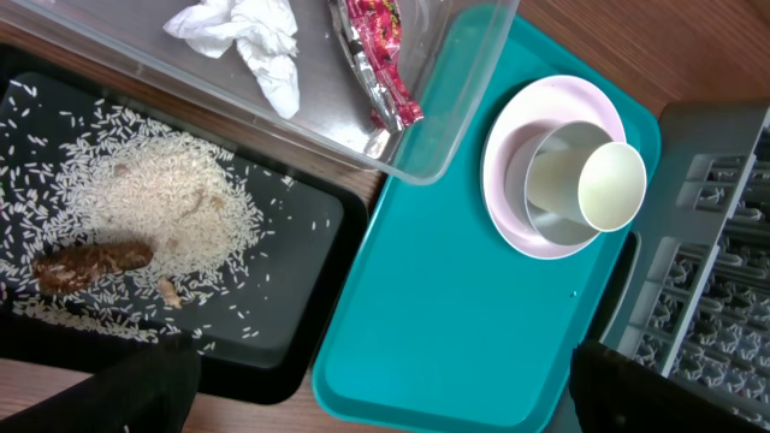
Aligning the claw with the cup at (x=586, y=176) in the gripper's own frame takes 16.3 centimeters to the right and 3.7 centimeters down.
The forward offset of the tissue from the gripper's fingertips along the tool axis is 20.4 centimeters.
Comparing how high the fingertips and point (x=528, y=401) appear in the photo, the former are higher.
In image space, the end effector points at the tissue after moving up.
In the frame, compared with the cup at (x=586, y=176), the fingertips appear lower.
